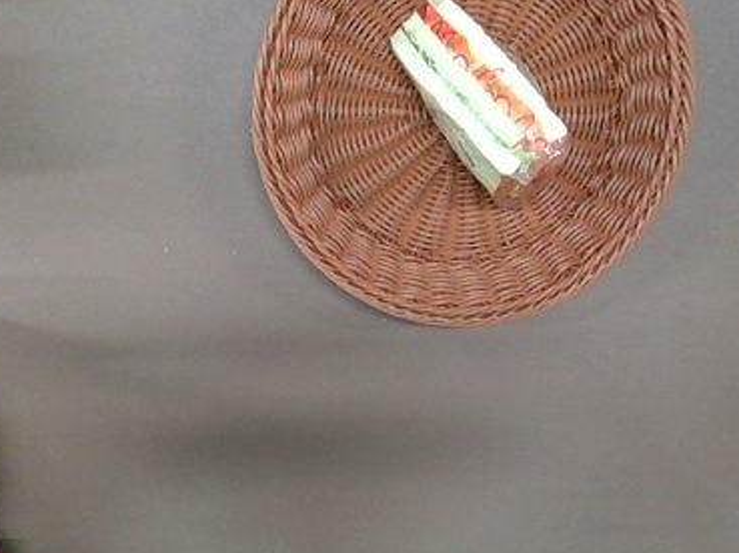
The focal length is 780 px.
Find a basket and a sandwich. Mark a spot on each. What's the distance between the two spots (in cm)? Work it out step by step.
Basket: at (343, 211), depth: about 57.8 cm
Sandwich: at (477, 97), depth: about 47.2 cm
Offset across the image: about 9.4 cm
Depth offset = 57.8 - 47.2 = 10.6 cm
Total distance = sqrt(offset across the image^2 + depth offset^2) = sqrt(9.4^2 + 10.6^2) = 14.2 cm
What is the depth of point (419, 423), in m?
0.64
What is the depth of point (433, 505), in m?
0.66
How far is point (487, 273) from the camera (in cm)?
57.9
